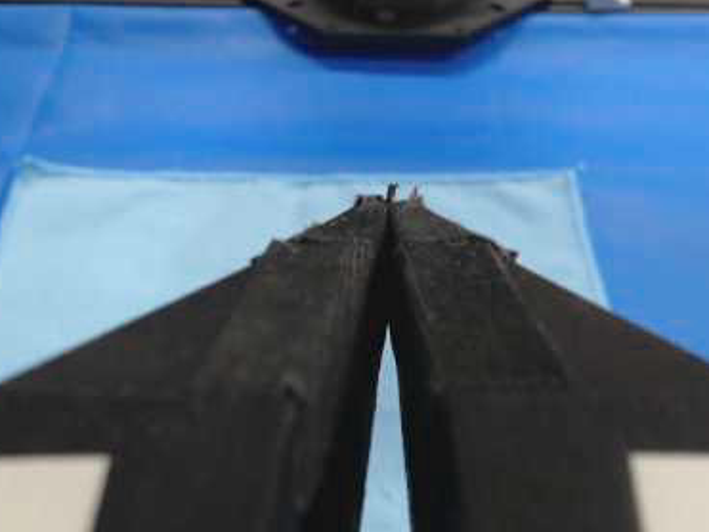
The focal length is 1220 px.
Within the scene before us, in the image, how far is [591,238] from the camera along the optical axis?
1.975 ft

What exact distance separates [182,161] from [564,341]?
1.874ft

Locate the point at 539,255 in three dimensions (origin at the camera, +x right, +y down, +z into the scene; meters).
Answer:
(0.090, -0.005, 0.588)

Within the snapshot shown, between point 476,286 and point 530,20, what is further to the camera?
point 530,20

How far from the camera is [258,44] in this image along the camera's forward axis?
2.516 ft

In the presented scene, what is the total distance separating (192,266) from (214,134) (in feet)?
0.403

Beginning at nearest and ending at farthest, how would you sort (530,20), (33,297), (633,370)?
1. (633,370)
2. (33,297)
3. (530,20)

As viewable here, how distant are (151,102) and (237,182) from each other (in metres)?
0.104

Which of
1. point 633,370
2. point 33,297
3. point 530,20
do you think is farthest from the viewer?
point 530,20

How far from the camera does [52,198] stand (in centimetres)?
62.4

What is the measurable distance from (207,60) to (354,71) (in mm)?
92

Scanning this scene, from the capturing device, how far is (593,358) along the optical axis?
92 millimetres

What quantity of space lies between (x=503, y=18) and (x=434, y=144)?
14.0cm

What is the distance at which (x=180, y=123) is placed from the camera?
0.687 m

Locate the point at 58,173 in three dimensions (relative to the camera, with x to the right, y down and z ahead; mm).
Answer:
(-156, -49, 643)

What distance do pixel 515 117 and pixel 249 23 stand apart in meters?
0.200

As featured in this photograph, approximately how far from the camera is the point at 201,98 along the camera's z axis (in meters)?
0.710

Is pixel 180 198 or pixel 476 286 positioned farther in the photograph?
pixel 180 198

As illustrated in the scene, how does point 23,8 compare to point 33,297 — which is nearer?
point 33,297

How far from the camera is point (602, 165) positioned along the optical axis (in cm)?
65.7

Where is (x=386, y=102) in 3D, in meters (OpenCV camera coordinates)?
(0.019, -0.096, 0.710)

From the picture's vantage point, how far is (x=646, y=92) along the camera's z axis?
28.47 inches

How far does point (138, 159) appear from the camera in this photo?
2.150ft
